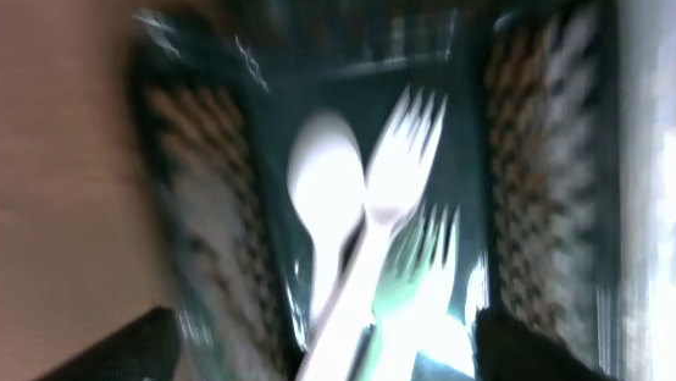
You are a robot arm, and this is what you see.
point <414, 341> distance to camera: 20.6cm
point <344, 239> distance to camera: 19.1cm
point <498, 368> distance to camera: 8.2cm
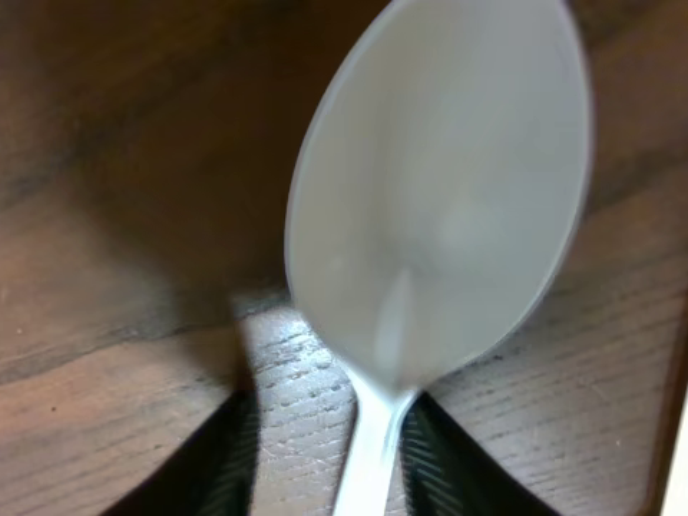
point <581, 294> distance to camera: 8.2cm
point <108, 364> distance to camera: 8.6cm
point <251, 169> distance to camera: 6.8cm
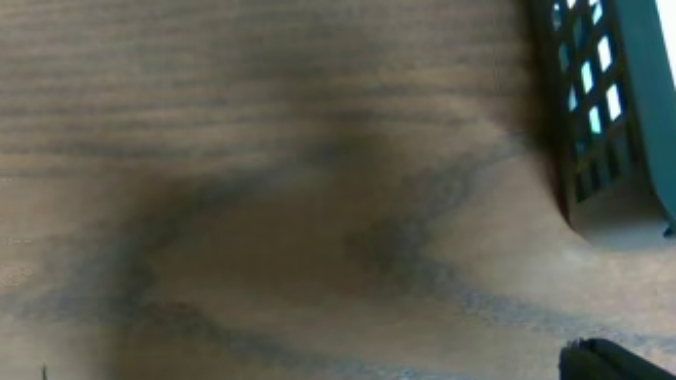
point <520, 222> distance to camera: 21.2cm
point <331, 333> distance to camera: 20.4cm
point <31, 25> distance to camera: 22.3cm
